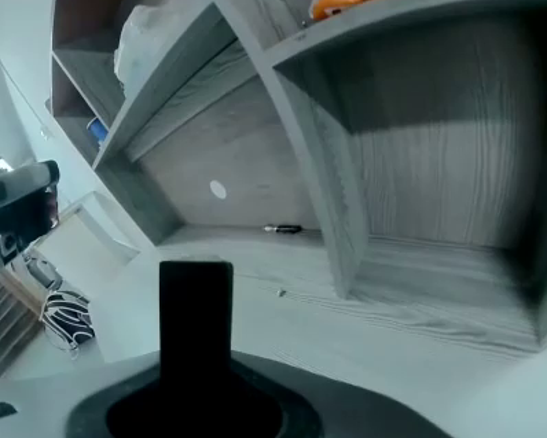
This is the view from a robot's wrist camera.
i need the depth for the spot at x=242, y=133 around 34.9 cm
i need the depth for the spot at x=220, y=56 around 25.0 cm
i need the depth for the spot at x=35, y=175 around 11.4 cm
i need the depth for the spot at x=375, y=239 around 34.1 cm
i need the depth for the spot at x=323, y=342 around 22.8 cm
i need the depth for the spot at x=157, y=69 around 17.4 cm
